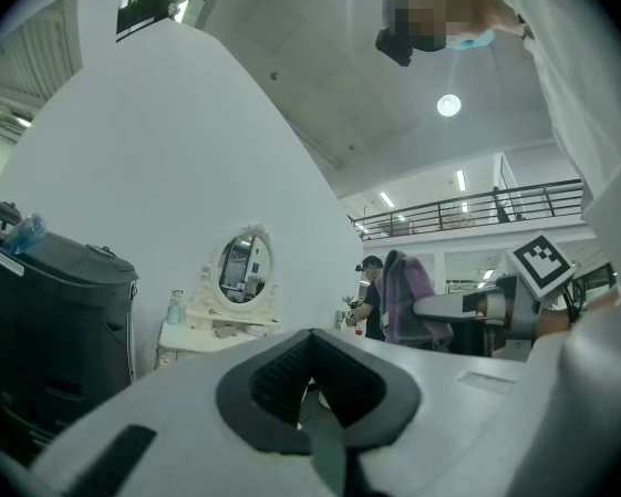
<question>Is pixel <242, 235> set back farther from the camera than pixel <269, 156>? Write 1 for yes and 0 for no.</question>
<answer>0</answer>
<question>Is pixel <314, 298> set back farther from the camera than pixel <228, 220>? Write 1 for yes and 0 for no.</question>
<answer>1</answer>
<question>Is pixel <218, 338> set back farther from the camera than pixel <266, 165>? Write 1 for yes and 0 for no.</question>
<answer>0</answer>
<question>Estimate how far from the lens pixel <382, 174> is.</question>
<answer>4.61 meters</answer>
